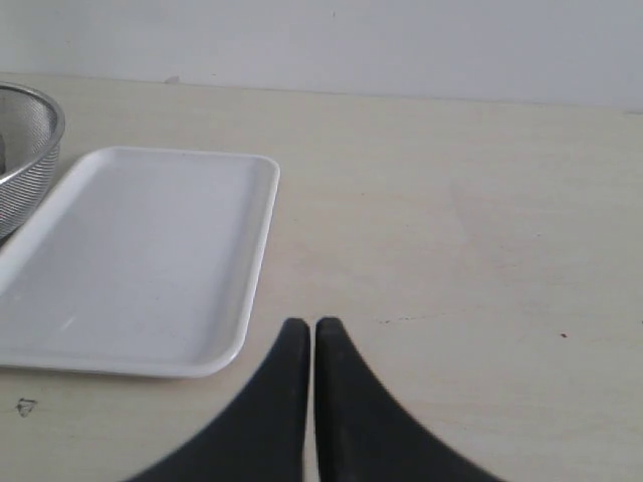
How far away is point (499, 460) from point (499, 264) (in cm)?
16.9

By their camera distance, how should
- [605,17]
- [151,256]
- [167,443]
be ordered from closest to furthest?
1. [167,443]
2. [151,256]
3. [605,17]

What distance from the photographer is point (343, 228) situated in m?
0.439

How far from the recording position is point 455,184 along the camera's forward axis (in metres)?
0.503

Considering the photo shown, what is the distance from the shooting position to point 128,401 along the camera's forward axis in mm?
299

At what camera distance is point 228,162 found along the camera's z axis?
52.0cm

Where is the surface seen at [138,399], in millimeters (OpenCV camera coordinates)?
(-110, 108, 301)

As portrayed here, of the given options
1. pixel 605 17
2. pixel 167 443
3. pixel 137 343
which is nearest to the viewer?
pixel 167 443

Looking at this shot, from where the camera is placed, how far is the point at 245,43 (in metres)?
0.646

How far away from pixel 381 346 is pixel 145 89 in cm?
50.5

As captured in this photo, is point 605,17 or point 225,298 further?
point 605,17

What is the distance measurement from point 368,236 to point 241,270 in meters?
0.114

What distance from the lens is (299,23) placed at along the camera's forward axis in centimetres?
62.5

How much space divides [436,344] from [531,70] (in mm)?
450

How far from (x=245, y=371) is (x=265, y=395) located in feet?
0.820

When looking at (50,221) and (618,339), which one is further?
(50,221)

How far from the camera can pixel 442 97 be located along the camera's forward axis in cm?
66.9

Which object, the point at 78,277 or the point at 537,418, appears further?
the point at 78,277

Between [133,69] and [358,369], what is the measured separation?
687mm

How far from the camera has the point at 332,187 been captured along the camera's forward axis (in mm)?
493

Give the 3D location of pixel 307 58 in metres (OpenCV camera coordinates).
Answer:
(-0.016, -0.212, 0.652)

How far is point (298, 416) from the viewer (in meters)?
0.076

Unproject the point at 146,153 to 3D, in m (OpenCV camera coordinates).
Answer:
(-0.182, -0.071, 0.522)
